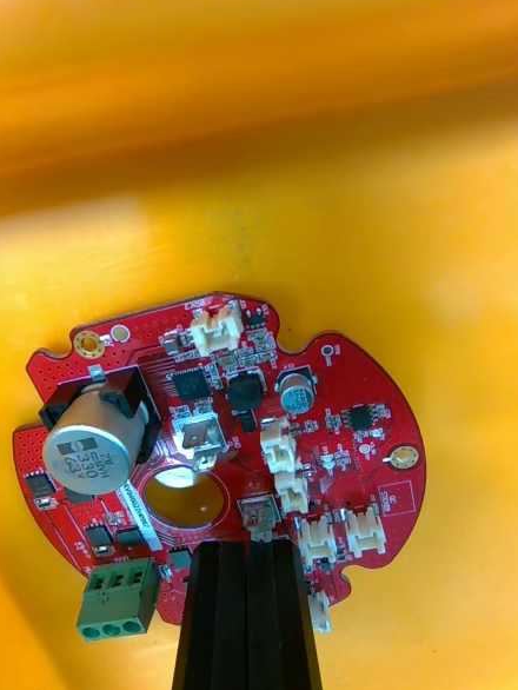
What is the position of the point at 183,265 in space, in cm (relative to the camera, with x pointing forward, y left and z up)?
(9.3, 1.5, 1.6)

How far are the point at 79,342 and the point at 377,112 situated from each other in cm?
7.3

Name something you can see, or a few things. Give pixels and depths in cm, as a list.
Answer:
- round red circuit board (332, 442): 10.4 cm
- green terminal block (118, 598): 10.8 cm
- yellow bin (424, 183): 9.3 cm
- silver cylinder (93, 442): 8.1 cm
- white connector (218, 324): 9.0 cm

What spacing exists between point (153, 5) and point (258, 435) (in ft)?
0.275

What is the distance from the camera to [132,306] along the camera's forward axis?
9.4 centimetres

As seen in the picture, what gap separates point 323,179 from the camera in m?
0.090

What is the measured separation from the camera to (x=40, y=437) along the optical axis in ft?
0.327

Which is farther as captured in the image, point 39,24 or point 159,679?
point 159,679

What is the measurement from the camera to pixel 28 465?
103 mm

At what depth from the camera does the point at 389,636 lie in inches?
5.89

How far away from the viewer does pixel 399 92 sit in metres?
0.086

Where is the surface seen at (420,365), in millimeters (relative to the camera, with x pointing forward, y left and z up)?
(110, -38, -5)

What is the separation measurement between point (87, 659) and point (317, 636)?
2.74 inches

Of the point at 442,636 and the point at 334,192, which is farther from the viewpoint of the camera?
the point at 442,636

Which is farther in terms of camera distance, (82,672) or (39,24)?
(82,672)

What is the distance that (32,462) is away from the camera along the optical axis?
0.335ft

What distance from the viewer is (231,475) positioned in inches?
4.23

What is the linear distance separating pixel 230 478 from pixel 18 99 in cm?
8.7
